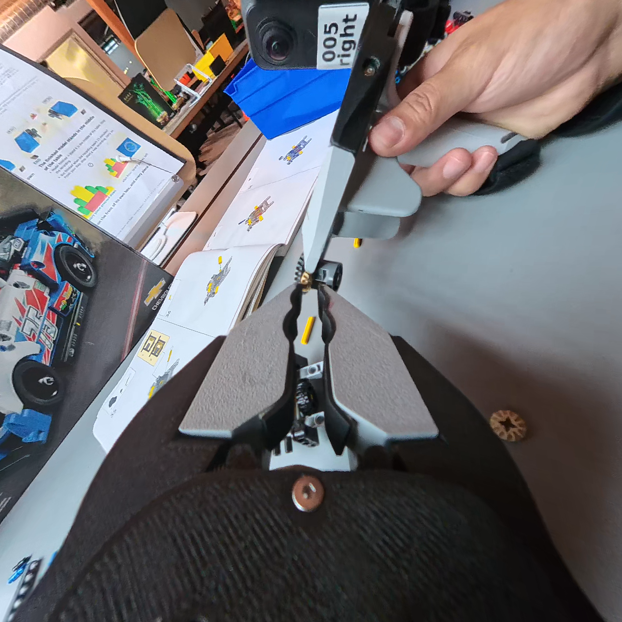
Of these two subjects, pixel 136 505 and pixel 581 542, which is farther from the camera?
pixel 581 542

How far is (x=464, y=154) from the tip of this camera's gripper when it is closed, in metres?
0.119

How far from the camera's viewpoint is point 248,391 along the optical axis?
0.244 ft

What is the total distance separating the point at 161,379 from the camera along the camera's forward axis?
289 millimetres

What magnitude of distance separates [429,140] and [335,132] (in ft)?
0.233

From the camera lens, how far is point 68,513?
0.862 feet

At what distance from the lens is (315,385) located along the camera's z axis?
0.182m

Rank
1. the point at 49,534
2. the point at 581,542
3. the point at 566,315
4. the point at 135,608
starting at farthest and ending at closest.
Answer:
the point at 49,534 → the point at 566,315 → the point at 581,542 → the point at 135,608

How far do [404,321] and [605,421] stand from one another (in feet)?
0.308

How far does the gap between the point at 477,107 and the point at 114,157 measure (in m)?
0.525

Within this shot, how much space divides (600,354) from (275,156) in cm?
46.1

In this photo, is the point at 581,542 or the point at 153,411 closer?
the point at 153,411

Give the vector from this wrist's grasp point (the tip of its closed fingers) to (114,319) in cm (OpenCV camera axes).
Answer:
(-26.6, 2.7, 20.1)

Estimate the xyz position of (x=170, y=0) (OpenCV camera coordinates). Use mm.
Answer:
(-2377, -5268, 4427)

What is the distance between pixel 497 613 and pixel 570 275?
0.154 m

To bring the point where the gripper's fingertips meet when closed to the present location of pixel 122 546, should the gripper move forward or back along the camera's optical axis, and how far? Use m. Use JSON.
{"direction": "back", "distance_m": 0.109}

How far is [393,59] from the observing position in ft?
0.447

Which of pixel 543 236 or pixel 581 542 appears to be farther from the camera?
pixel 543 236

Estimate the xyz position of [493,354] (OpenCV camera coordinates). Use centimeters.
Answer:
(9.3, 2.2, 13.3)

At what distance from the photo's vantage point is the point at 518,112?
0.497ft

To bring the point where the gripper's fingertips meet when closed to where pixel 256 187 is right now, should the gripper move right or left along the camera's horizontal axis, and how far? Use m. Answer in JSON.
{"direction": "left", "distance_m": 0.087}

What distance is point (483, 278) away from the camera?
15.5 centimetres

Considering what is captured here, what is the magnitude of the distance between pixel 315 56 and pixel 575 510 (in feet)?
0.921

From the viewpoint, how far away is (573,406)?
0.357ft

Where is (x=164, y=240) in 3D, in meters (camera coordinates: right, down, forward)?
(-0.307, -0.147, 0.545)

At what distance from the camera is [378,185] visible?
0.479 feet

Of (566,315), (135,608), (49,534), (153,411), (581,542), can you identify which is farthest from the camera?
(49,534)
